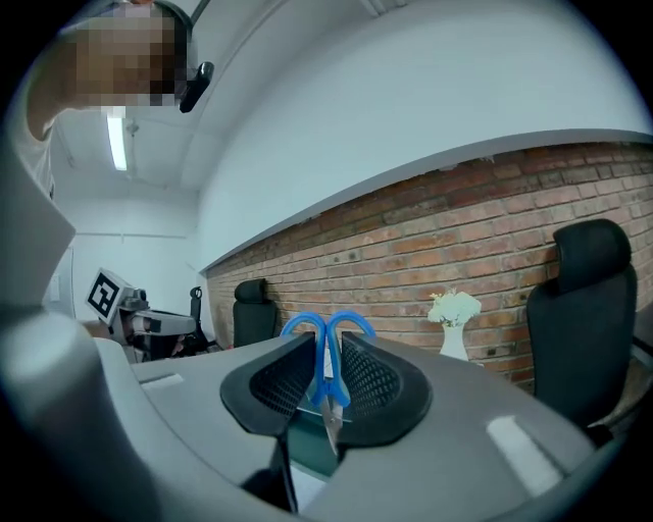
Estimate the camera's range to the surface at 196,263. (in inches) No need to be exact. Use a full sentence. Seen from the camera, the surface at 196,263 lies at a depth of 98 inches.
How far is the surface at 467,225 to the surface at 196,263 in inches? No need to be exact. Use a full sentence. The direct distance between the surface at 467,225 and the surface at 196,263 works out to 145 inches.
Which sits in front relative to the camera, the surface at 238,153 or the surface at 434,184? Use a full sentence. From the camera's viewpoint, the closer of the surface at 238,153 and the surface at 434,184 is the surface at 434,184.
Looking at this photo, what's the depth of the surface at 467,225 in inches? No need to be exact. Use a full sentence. The distance between the lens and the surface at 467,225 is 15 inches.
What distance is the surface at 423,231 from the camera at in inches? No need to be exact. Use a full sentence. The z-distance from the camera to the surface at 423,231 is 19 inches.
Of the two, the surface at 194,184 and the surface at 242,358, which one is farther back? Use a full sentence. In this photo, of the surface at 194,184 and the surface at 242,358, the more distant one is the surface at 194,184.
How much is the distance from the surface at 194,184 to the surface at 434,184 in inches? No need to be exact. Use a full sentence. Going straight from the surface at 194,184 to the surface at 434,184 covers 150 inches.
